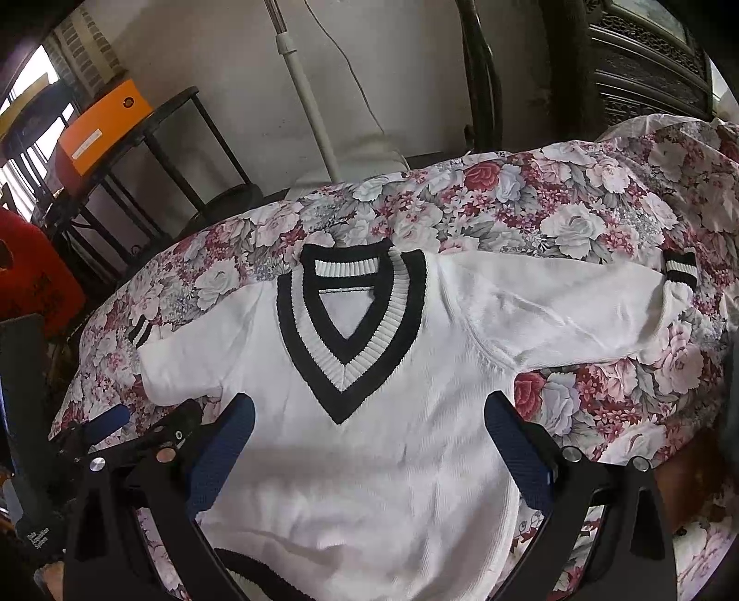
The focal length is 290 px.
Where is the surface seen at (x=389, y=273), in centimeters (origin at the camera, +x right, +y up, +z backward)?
(2.4, 5.3, -36.2)

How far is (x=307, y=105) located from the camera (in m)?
0.490

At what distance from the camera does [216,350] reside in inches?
15.23

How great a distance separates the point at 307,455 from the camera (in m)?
0.277

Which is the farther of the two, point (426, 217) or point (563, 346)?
point (426, 217)

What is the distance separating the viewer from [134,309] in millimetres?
463

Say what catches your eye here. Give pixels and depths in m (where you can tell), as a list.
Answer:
- carved dark cabinet (646,60)
- V-neck (346,351): 0.332 m
- white pole (305,101): 0.481 m
- floral cloth (577,208): 0.310 m
- orange box (101,129)

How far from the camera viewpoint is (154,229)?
36.13 inches

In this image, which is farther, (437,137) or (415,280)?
(437,137)

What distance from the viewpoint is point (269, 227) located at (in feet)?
1.548

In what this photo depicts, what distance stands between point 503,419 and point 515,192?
14.49 inches

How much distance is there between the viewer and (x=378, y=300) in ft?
1.150

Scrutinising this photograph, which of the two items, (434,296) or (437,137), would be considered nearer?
(434,296)

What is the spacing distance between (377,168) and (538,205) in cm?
50.1

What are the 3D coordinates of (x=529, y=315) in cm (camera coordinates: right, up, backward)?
(17.1, -0.1, -27.4)

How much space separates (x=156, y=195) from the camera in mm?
831

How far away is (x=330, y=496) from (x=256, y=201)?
2.649 feet

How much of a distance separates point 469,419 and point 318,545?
0.641 ft
